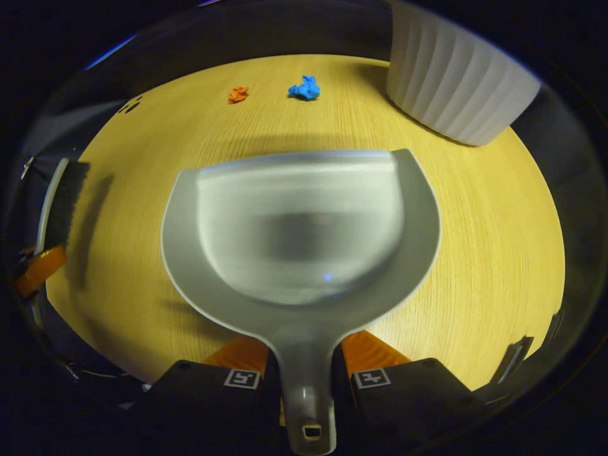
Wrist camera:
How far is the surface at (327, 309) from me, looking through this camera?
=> around 12.9 centimetres
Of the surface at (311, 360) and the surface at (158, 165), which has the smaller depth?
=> the surface at (311, 360)
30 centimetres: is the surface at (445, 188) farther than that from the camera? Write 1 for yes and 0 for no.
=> 0
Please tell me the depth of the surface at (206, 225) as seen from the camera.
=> around 16.4 centimetres
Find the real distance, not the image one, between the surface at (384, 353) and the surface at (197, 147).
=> around 27.1 centimetres
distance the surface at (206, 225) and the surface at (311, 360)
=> around 14.5 centimetres
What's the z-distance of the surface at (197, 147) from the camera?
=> around 19.5 centimetres
